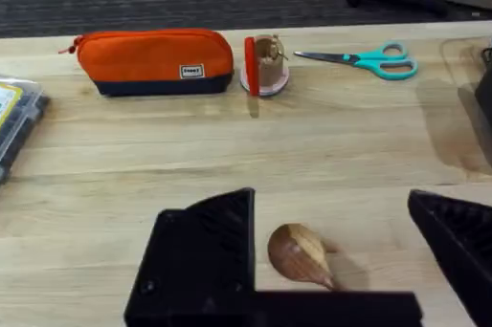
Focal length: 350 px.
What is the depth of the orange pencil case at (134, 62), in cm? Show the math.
Actual size ≈ 22.9 cm
Edge pixels: (81, 64), (233, 60)
Size in pixels = √((233 - 81)² + (64 - 60)²) = 152 px
Depth = focal length × actual size / size in pixels = 350 × 22.9 / 152 = 52.7 cm
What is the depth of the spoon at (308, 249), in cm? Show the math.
Actual size ≈ 6.6 cm
Edge pixels: (300, 281), (313, 232)
Size in pixels = √((313 - 300)² + (281 - 232)²) = 51 px
Depth = focal length × actual size / size in pixels = 350 × 6.6 / 51 = 45.3 cm
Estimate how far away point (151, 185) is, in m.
0.513
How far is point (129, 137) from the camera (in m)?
0.543
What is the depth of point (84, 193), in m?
0.507
